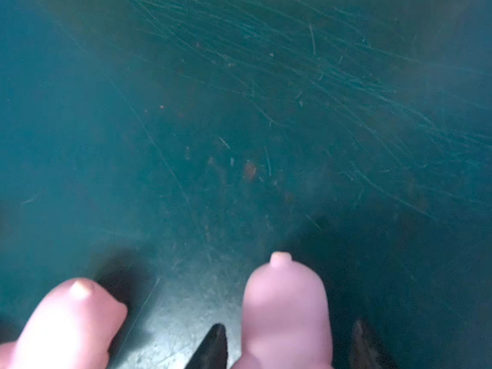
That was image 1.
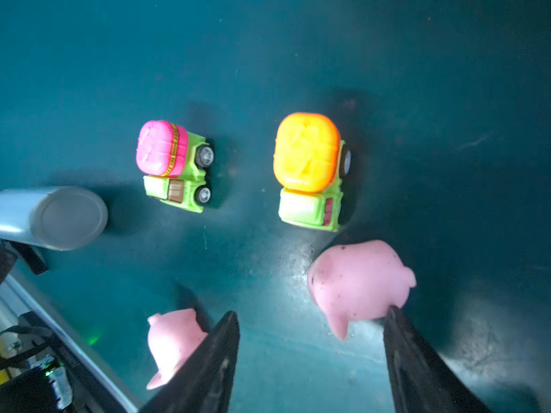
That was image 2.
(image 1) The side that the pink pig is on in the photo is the left.
